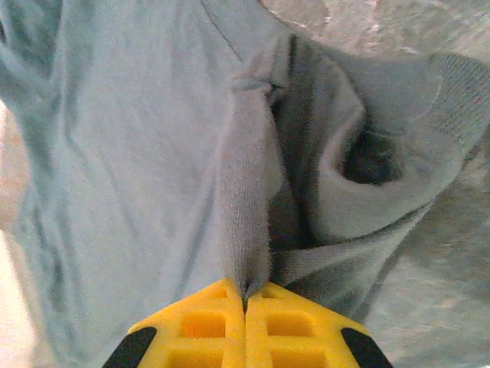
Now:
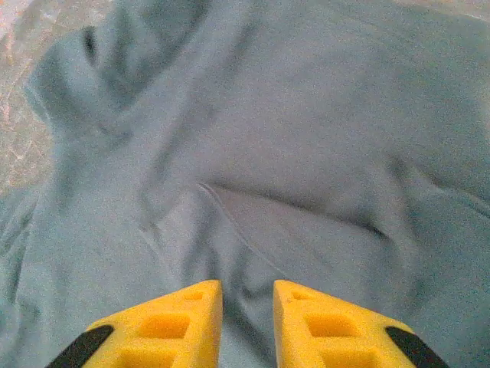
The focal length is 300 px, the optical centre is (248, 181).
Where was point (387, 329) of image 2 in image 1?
on the gripper
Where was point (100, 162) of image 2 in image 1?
[62, 127]
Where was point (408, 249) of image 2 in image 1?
[208, 93]
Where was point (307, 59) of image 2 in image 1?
out of view
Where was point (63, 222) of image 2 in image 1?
[59, 183]
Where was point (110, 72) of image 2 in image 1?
[19, 45]
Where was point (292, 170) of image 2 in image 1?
[138, 67]
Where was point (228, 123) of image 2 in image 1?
[102, 53]
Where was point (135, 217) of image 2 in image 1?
[83, 158]
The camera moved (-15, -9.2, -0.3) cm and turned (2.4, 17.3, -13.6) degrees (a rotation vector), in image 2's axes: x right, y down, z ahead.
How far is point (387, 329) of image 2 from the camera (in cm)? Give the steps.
Same point in image 1: it moves with the camera, so can't triangulate
Estimated depth ≈ 6.3 cm
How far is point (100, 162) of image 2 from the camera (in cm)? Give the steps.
Same point in image 1: (62, 127)
Lens distortion: small
Corrected for the turn = (62, 127) rotated by (-2.4, -17.3, 13.6) degrees = (-69, 60)
Shift in x = -69 - 100 = -169 px
Pixels from centre = -69 - 248 = -317 px
Depth = (focal length × move right - pixels from centre × move ahead) / shift = (300 × (-15) - (-317) × (-0.3)) / (-169) = (-4500 - 95.1) / (-169) = -4595.1 / (-169) = 27.2 cm
